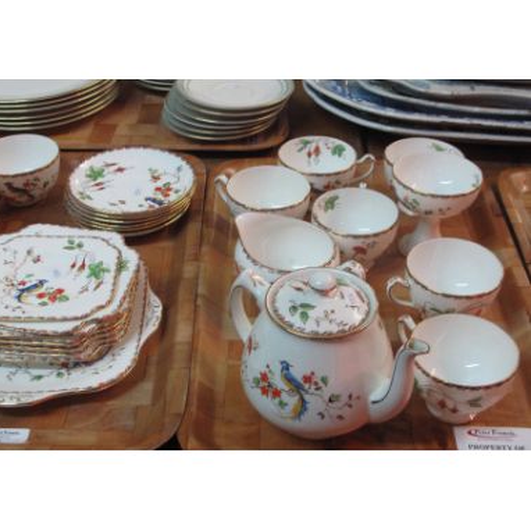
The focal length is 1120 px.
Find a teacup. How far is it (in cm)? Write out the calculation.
Location: (462, 364)
Endpoints: (407, 316), (496, 402)
Size in pixels = √((496 - 407)² + (402 - 316)²) = 124 px
Physical size ≈ 12.1 cm
Depth = focal length × physical size / size in pixels = 1120 × 12.1 / 124 = 109.3 cm
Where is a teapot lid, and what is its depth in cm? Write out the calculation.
Location: (319, 303)
Endpoints: (267, 299), (373, 307)
Size in pixels = √((373 - 267)² + (307 - 299)²) = 106 px
Physical size ≈ 9.4 cm
Depth = focal length × physical size / size in pixels = 1120 × 9.4 / 106 = 99.3 cm
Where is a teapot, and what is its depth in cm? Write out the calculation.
Location: (320, 352)
Endpoints: (237, 278), (394, 416)
Size in pixels = √((394 - 237)² + (416 - 278)²) = 209 px
Physical size ≈ 18.6 cm
Depth = focal length × physical size / size in pixels = 1120 × 18.6 / 209 = 99.7 cm
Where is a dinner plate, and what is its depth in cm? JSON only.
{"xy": [13, 382], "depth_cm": 110.5}
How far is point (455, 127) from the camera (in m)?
1.414
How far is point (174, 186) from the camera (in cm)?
134.8
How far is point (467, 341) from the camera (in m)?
1.116
